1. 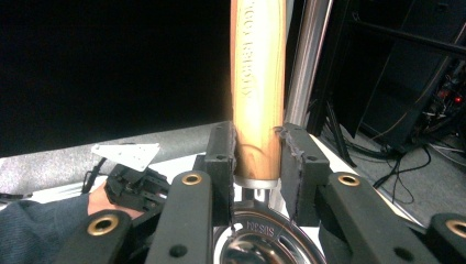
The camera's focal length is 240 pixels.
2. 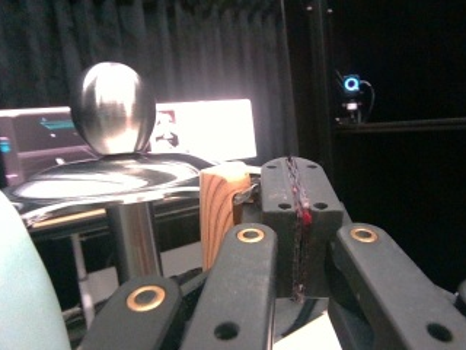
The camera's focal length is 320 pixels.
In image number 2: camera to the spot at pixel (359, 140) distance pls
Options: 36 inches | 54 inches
54 inches
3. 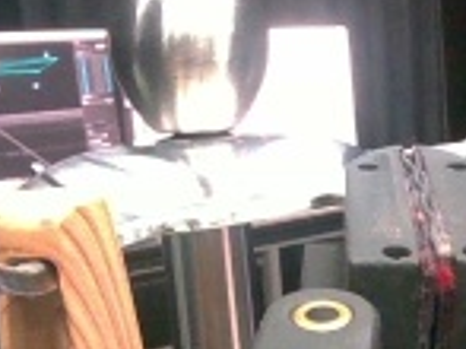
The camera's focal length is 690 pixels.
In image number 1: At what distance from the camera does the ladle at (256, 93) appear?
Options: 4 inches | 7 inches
4 inches
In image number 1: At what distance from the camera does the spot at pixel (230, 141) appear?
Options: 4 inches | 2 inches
4 inches
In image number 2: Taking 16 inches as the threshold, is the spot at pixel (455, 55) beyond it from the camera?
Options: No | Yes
Yes
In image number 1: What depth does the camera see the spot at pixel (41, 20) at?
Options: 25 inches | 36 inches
36 inches
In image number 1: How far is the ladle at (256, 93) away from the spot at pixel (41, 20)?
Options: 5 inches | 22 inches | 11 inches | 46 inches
46 inches
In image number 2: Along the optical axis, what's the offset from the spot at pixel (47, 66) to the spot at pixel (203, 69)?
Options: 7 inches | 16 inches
16 inches
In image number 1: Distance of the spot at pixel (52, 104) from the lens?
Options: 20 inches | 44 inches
44 inches
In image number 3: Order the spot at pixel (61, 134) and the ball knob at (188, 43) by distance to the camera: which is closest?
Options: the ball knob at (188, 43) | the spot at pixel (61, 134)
the ball knob at (188, 43)
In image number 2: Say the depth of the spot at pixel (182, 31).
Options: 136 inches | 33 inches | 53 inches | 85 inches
85 inches
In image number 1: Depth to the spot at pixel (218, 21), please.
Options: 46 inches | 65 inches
46 inches
